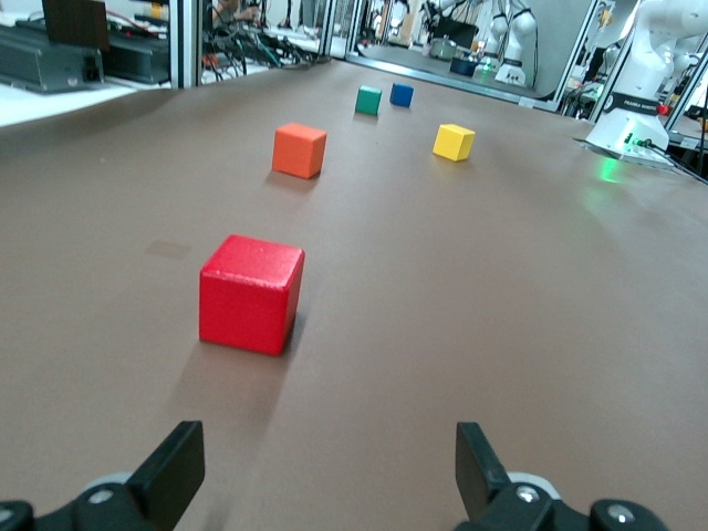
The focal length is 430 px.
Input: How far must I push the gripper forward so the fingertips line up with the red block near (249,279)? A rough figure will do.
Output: approximately 7 cm
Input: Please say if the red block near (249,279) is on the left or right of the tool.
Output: left
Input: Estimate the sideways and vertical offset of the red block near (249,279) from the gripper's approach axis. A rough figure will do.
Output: 5 cm left / 5 cm up
